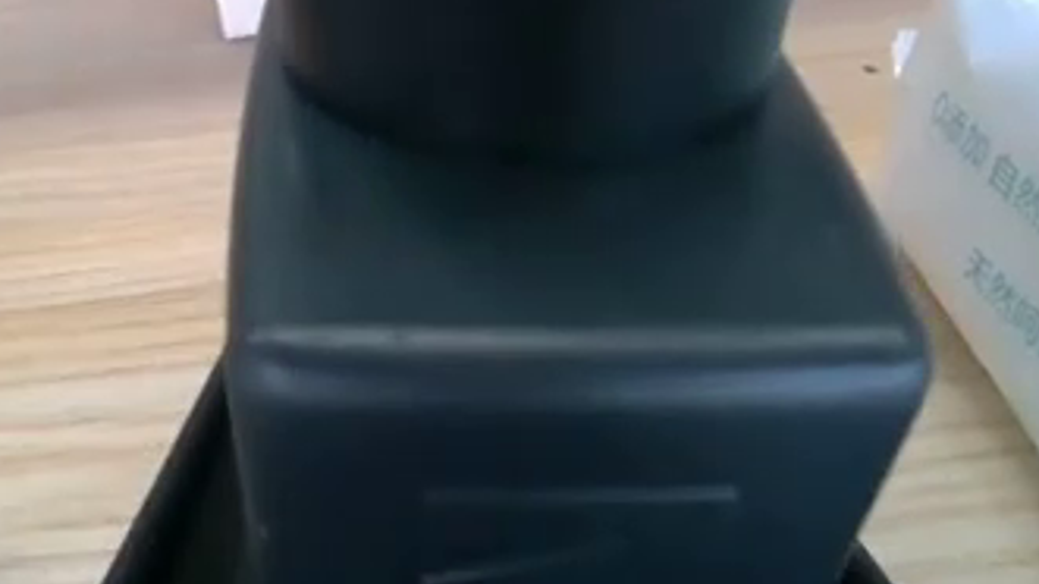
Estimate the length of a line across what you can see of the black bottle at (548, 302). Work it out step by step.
Actual size ~ 3.6 cm
Opposite edges: (230, 302), (905, 302)
Apparent size = 905 - 230 = 675 px
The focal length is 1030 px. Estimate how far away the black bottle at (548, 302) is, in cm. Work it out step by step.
Depth = focal length * actual size / apparent size = 1030 * 3.6 / 675 = 5.5 cm
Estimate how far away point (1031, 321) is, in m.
0.161
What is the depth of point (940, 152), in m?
0.184
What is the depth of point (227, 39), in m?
0.304
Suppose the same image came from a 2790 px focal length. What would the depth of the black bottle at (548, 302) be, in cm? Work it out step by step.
Depth = focal length * actual size / apparent size = 2790 * 3.6 / 675 = 14.9 cm
